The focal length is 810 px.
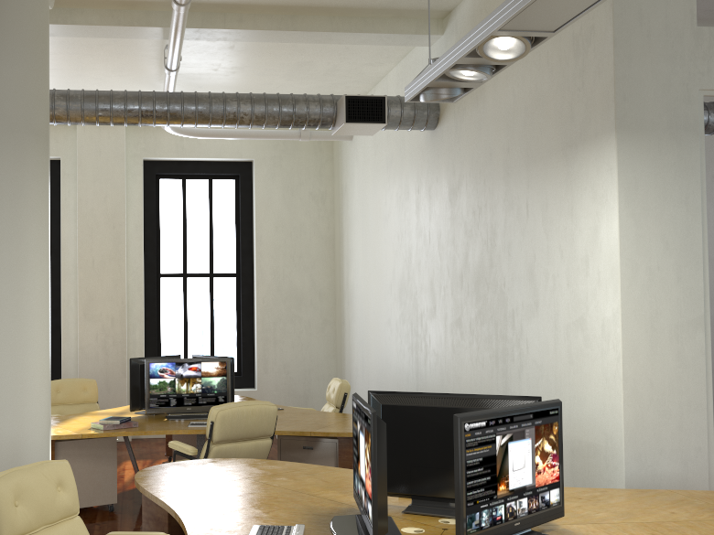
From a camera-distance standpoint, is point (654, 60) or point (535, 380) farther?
point (535, 380)

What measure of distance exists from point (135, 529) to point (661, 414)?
382 centimetres

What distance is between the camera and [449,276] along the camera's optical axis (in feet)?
25.3

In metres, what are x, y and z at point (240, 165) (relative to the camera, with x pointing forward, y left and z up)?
(11.78, 1.70, 1.50)

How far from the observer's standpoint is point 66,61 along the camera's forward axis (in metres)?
8.40

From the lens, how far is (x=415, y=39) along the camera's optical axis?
7986 millimetres

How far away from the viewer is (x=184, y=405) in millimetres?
7305

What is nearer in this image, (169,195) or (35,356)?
(35,356)

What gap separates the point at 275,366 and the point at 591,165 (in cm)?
691

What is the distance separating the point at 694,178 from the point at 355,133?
3.33m

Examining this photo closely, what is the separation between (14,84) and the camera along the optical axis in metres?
4.57

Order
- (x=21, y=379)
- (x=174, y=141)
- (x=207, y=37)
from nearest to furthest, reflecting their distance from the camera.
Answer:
(x=21, y=379) < (x=207, y=37) < (x=174, y=141)

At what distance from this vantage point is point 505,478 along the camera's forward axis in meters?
3.29

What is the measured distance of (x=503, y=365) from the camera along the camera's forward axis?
21.8 feet

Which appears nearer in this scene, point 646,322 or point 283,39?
point 646,322

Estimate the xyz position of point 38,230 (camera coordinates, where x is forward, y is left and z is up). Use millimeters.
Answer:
(4646, 1896, 225)

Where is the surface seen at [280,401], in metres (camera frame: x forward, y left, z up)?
(11.52, 1.09, -1.92)

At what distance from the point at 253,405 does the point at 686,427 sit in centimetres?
287

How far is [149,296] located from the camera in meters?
11.3

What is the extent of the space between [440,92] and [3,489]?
118 inches

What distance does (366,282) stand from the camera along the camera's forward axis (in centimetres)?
1031

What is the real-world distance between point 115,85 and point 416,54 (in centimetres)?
351

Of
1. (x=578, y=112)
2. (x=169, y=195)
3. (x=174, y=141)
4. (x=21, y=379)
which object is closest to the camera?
(x=21, y=379)
